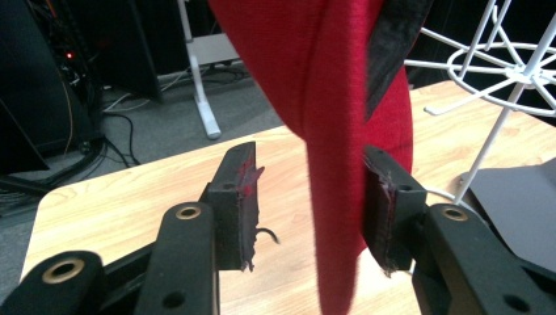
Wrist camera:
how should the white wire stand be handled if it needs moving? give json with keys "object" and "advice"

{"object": "white wire stand", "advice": "hold it by the upright post and keep it level, so the thin wire loops don't bend or snag"}

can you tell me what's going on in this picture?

a black gripper is reaching over a light wooden table, with a piece of red and black fabric hanging between its jaws. a white wire stand is on the right next to a flat dark grey item. behind the table there's a grey floor with cables and some dark equipment.

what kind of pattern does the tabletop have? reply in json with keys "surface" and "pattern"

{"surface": "tabletop", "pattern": "light wood grain"}

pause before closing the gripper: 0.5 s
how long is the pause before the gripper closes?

0.5 s

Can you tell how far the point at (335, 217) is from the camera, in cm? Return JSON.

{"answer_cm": 9.6}

